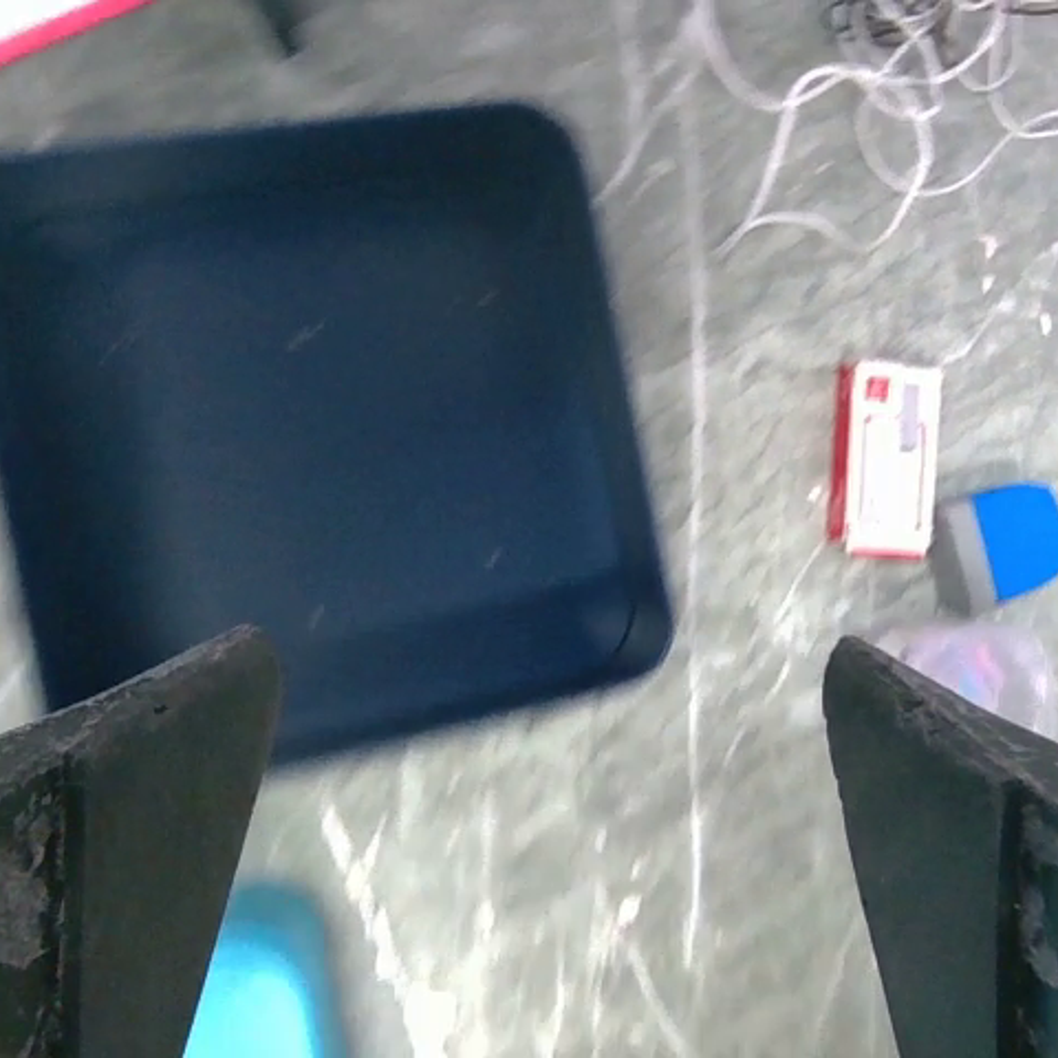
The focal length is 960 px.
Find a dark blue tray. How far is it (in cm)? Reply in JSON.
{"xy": [294, 320], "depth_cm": 32.4}
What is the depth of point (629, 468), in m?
0.340
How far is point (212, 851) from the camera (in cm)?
12.3
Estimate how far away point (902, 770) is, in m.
0.111
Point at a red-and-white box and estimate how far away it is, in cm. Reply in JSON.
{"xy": [882, 472], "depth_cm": 36.0}
